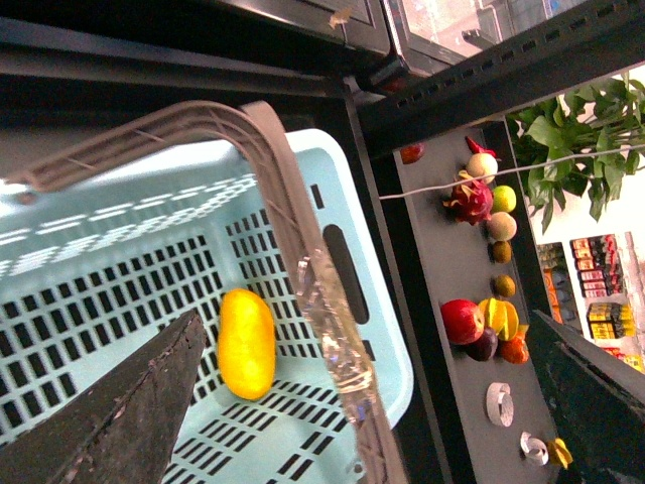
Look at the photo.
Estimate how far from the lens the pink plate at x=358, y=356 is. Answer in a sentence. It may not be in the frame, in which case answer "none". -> none
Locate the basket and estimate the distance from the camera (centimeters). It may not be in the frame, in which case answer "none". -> x=100, y=272, 39.7cm
